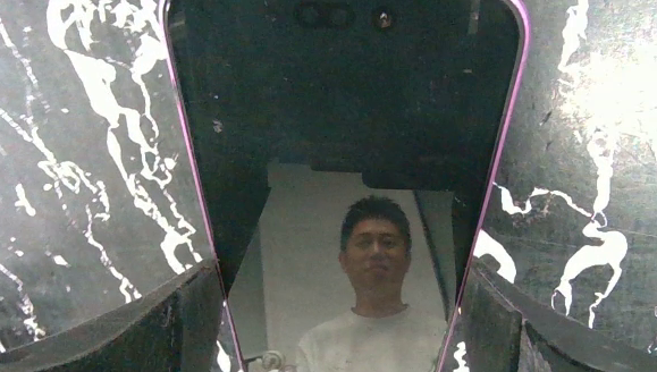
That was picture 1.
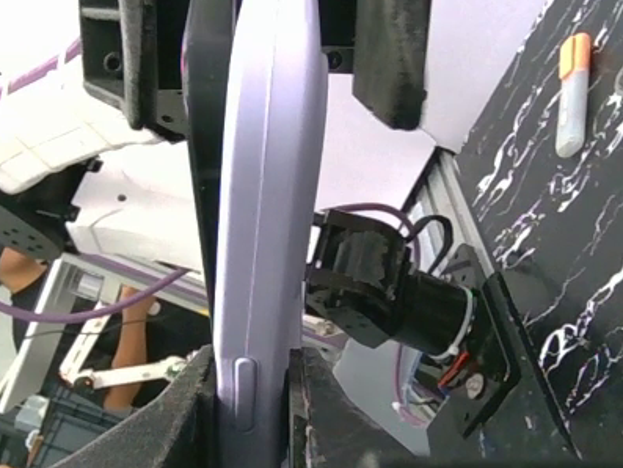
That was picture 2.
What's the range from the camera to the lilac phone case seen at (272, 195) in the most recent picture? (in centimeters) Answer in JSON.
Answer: {"estimate_cm": 9.2}
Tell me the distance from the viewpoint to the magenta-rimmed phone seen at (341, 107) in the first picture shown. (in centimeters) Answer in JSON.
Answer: {"estimate_cm": 10.3}
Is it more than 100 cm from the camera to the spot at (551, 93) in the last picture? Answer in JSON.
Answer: {"estimate": false}
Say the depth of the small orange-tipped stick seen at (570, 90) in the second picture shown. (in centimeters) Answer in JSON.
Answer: {"estimate_cm": 54.2}
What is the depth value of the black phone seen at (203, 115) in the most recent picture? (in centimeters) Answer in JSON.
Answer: {"estimate_cm": 11.4}
